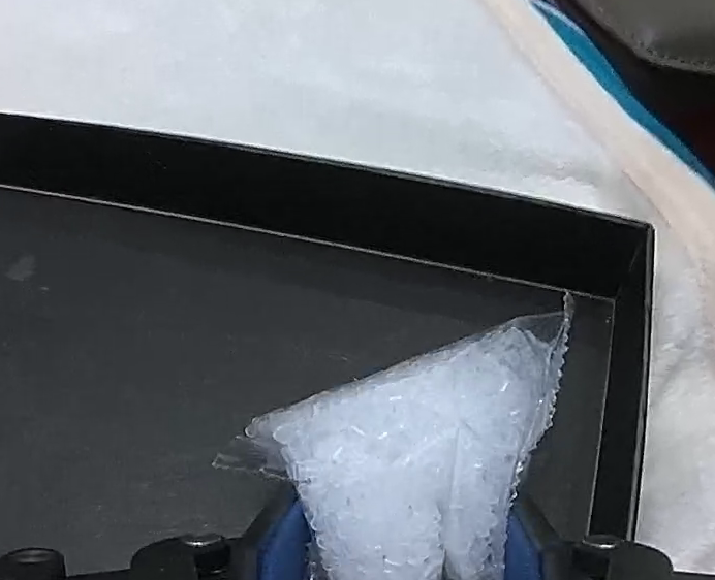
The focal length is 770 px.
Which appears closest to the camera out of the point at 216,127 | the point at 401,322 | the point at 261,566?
the point at 261,566

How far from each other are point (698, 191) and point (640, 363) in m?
0.076

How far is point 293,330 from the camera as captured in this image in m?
0.222

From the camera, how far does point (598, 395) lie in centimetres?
20.8

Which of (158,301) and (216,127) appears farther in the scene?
(216,127)

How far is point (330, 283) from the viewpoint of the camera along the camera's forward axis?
23.2 cm

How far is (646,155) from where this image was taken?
0.248 m

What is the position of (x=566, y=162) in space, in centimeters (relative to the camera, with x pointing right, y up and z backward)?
(7.1, 4.4, -25.5)

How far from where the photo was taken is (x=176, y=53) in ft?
1.044

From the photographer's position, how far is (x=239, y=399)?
0.211 metres

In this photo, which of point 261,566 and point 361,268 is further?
point 361,268

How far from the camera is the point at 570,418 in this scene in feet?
0.670

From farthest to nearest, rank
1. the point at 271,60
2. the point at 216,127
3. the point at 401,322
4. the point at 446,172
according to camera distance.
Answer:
1. the point at 271,60
2. the point at 216,127
3. the point at 446,172
4. the point at 401,322

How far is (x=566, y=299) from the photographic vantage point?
0.223 meters

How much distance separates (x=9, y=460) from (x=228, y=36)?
0.673 ft

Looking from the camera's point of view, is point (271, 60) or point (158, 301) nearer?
point (158, 301)

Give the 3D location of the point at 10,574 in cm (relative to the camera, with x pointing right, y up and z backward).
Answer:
(-4.3, -3.4, -8.3)

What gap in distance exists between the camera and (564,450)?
7.82 inches

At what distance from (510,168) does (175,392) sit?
0.438ft

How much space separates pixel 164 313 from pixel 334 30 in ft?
0.516

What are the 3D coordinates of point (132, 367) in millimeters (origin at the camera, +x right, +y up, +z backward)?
(-66, -22, -217)

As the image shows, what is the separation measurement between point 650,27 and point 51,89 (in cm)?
29.4

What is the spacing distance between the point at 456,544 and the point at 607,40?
0.314 meters
